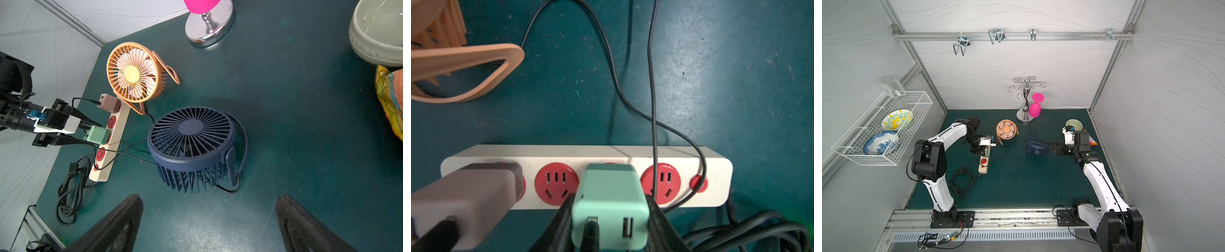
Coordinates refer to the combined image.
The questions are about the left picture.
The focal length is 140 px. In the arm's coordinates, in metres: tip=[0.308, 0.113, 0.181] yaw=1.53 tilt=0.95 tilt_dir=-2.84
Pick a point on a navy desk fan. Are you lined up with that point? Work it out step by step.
Navy desk fan: pixel (192, 139)
Going straight down, the gripper lands at: (249, 195)
Offset right in the image ~ -0.051 m
Offset up in the image ~ 0.067 m
Image right, in the arm's axes = (cos(yaw), sin(yaw)) = (cos(1.53), sin(1.53)) = (0.041, 0.999)
Image up, in the arm's axes = (-sin(yaw), cos(yaw)) = (-0.999, 0.041)
Move = offset right * image right + offset up * image up = -0.051 * (0.041, 0.999) + 0.067 * (-0.999, 0.041) = (-0.069, -0.048) m
New position = tip + move = (0.308, 0.113) + (-0.069, -0.048) = (0.239, 0.065) m
Length of the move = sqrt((-0.069)**2 + (-0.048)**2) = 0.084 m
Lined up (within 0.02 m)? 0.084 >= 0.02, so no
